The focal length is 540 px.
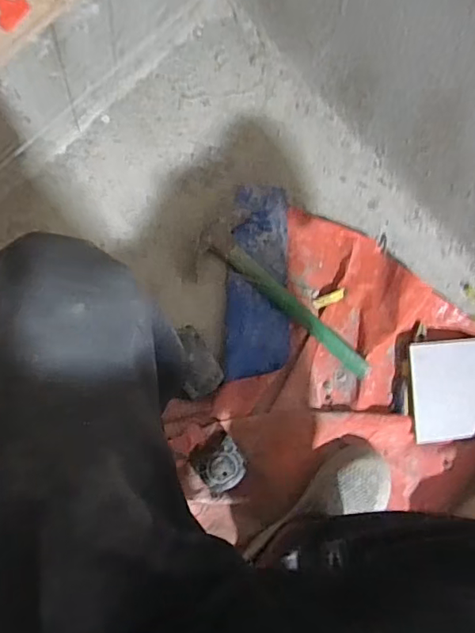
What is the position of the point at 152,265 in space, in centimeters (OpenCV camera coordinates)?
(-12.6, -7.4, 80.8)

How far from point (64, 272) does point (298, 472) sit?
55.7 centimetres

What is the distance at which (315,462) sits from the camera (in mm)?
774

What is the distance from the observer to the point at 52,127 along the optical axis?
75.2 centimetres

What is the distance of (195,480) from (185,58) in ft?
2.080

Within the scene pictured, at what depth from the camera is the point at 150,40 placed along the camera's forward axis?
0.777 meters

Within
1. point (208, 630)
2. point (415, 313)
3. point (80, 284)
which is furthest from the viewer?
point (415, 313)

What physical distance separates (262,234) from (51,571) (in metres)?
0.595

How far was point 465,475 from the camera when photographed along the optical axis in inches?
31.70

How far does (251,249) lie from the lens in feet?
2.698

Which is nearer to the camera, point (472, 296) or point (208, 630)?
point (208, 630)

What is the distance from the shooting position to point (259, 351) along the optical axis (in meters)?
0.801

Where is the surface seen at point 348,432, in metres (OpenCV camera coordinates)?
(0.168, 0.177, 0.805)

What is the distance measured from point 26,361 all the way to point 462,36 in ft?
1.910

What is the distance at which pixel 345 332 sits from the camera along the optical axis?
84.1 cm

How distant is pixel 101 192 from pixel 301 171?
0.307 metres

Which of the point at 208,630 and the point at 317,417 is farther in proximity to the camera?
the point at 317,417

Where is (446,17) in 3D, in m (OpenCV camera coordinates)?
(0.227, -0.322, 0.617)

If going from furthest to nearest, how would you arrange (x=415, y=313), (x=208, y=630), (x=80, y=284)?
(x=415, y=313) > (x=208, y=630) > (x=80, y=284)

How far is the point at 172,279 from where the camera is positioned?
2.651ft

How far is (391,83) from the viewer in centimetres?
73.7

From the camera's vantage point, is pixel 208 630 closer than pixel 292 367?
Yes

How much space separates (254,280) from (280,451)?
25.8 centimetres
